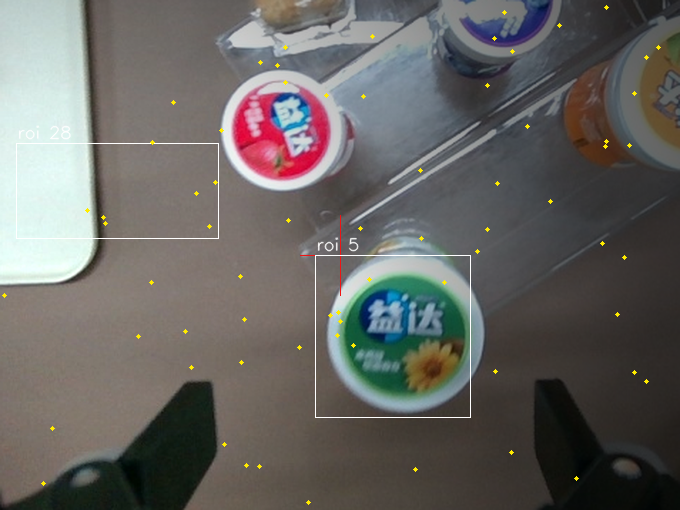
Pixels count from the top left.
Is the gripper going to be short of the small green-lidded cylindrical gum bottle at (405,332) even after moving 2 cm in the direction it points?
yep
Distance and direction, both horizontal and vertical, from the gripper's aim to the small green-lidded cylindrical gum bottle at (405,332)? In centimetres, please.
right 0.7 cm, up 0.3 cm
